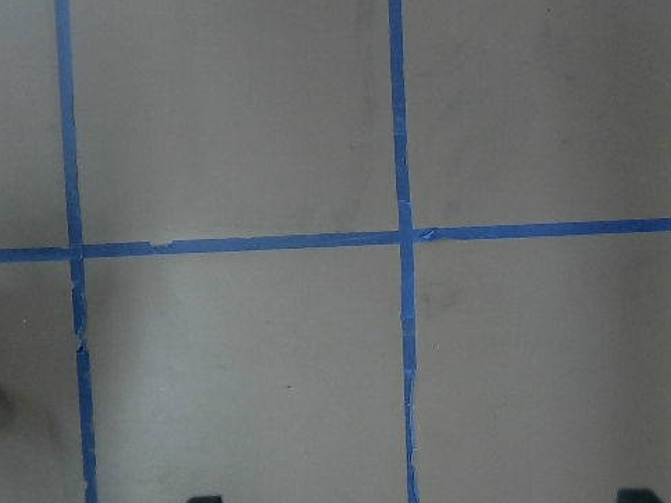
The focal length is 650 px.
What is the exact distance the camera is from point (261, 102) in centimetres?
48.1

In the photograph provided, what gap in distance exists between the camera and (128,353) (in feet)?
1.590

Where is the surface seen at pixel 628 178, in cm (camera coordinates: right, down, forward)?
(22.2, -5.5, 48.2)

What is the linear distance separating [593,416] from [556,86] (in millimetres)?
253

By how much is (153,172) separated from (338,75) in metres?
0.153

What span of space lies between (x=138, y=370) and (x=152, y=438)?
52 mm

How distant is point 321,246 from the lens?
483mm

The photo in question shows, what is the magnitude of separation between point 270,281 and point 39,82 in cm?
21.9

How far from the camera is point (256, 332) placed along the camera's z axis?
485mm

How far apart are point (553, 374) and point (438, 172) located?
0.178m

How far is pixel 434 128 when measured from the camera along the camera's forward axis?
0.481 metres

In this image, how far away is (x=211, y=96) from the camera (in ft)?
1.578

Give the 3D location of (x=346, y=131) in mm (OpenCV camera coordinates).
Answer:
(8, -89, 481)

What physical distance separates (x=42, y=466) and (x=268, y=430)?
17.0 centimetres

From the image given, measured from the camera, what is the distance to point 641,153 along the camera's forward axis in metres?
0.481

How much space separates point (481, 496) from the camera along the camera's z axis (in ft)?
1.598

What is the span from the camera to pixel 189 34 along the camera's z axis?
1.574 feet

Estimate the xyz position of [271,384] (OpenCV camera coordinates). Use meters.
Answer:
(-0.048, 0.100, 0.485)
